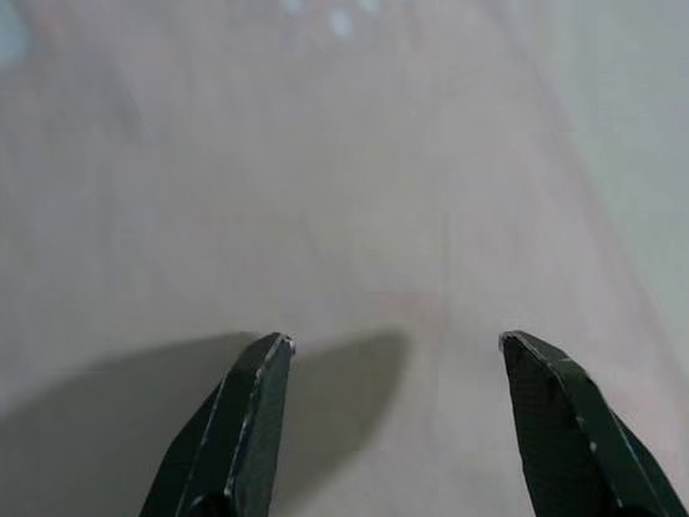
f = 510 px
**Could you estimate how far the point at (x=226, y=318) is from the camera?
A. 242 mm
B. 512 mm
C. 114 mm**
C

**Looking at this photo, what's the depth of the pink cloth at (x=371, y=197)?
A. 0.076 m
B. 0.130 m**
B

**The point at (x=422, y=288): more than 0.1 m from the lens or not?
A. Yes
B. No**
A

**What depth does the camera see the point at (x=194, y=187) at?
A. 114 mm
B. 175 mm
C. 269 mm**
A

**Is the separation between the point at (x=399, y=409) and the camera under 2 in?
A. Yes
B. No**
B

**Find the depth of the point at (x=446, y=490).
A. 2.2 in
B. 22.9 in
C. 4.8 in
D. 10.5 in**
C

